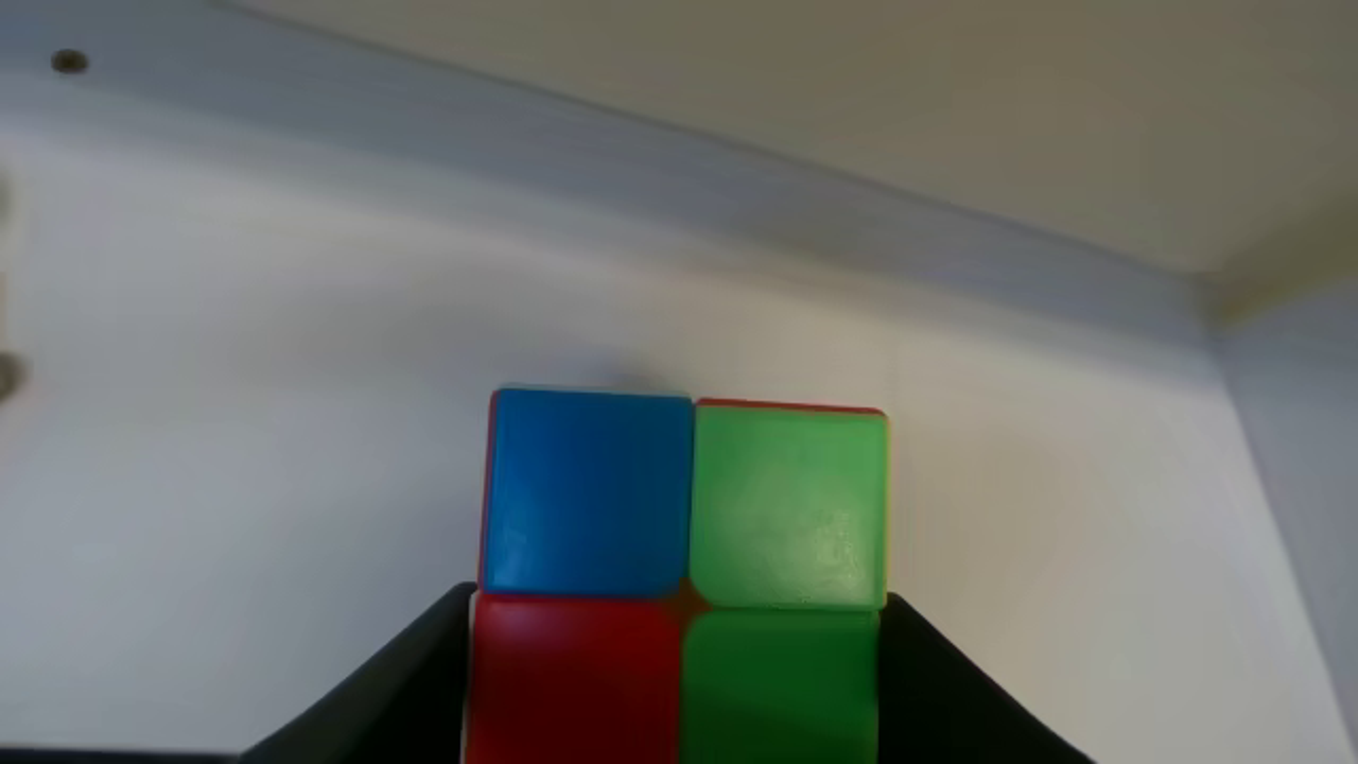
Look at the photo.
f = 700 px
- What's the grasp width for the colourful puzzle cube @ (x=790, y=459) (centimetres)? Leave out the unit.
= 2.5
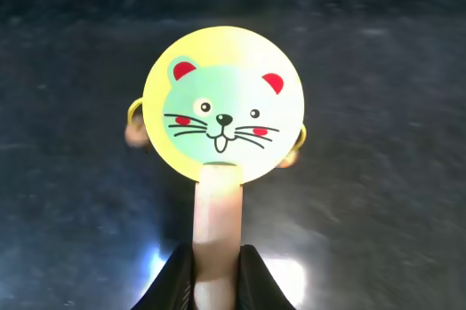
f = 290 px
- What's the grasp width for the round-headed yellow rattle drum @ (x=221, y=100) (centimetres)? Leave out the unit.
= 4.3
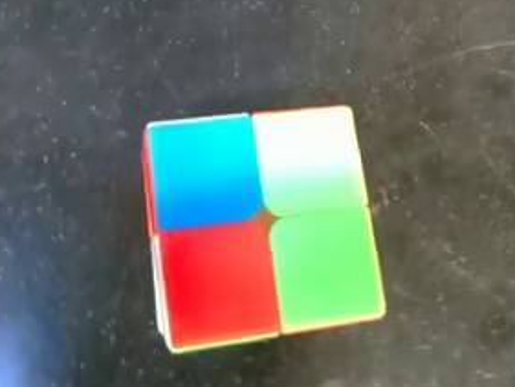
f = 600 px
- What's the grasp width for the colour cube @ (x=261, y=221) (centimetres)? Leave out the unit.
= 4.9
